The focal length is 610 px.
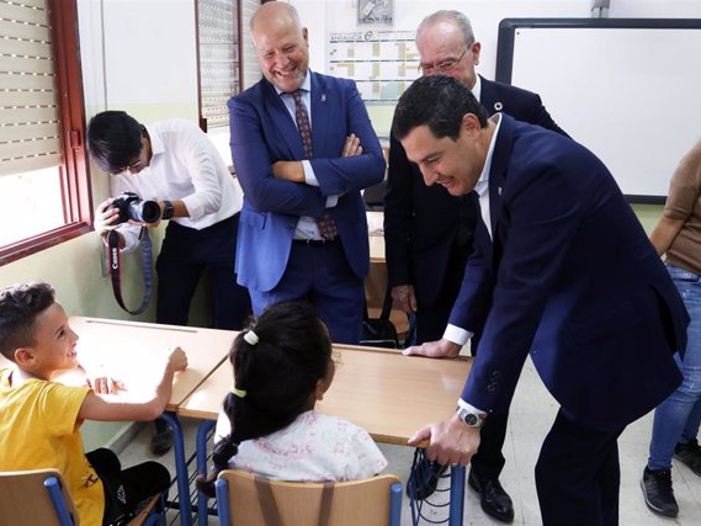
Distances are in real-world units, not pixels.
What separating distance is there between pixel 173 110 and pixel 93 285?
106 centimetres

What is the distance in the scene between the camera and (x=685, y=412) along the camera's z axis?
7.32 feet

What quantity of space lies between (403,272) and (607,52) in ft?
9.58

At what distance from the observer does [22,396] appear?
137 centimetres

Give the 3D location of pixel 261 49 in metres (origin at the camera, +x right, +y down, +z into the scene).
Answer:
(-0.28, -0.67, 1.93)

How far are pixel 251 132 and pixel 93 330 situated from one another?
85 centimetres

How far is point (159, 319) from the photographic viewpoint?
274 centimetres

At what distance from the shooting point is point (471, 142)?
1.26 m

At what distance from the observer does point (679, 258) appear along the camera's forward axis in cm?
221

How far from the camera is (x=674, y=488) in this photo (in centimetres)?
241

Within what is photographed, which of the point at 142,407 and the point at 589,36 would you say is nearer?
the point at 142,407

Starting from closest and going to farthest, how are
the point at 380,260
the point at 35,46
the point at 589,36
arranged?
the point at 35,46 < the point at 380,260 < the point at 589,36

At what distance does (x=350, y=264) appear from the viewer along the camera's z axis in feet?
6.72

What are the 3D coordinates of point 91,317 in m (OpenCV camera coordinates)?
(-1.03, 0.22, 2.41)

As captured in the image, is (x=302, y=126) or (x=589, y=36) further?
(x=589, y=36)

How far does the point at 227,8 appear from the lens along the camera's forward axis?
3902 mm

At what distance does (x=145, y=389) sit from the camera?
1584 mm

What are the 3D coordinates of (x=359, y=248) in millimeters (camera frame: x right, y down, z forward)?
(29, -50, 2058)

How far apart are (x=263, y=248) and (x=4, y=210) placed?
97cm

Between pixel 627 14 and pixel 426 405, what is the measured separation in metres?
3.78

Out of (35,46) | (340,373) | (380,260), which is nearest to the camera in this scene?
(340,373)

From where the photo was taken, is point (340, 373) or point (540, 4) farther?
point (540, 4)

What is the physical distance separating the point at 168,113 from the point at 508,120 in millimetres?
2109
